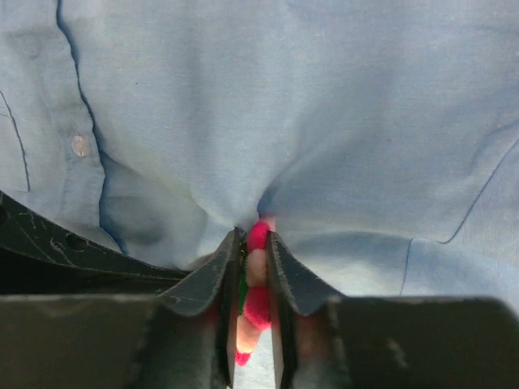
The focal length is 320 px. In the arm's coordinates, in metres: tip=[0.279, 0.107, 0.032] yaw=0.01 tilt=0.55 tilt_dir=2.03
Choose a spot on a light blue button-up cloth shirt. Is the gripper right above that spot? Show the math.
Light blue button-up cloth shirt: at (163, 121)
Spot straight below the gripper: (253, 239)
Gap right in the picture ~ -0.046 m
Gap up in the picture ~ 0.051 m
Picture right, in the arm's axes = (cos(yaw), sin(yaw)) = (cos(0.01), sin(0.01)) = (1.000, 0.010)
Picture up, in the arm's axes = (-sin(yaw), cos(yaw)) = (-0.010, 1.000)
Move = gap right * picture right + gap up * picture up = -0.046 * (1.000, 0.010) + 0.051 * (-0.010, 1.000) = (-0.047, 0.051) m
Goal = tip + move = (0.279, 0.107) + (-0.047, 0.051) = (0.232, 0.158) m
Length of the move = sqrt((-0.047)**2 + 0.051**2) = 0.069 m
Lined up (within 0.02 m)? 0.069 >= 0.02, so no
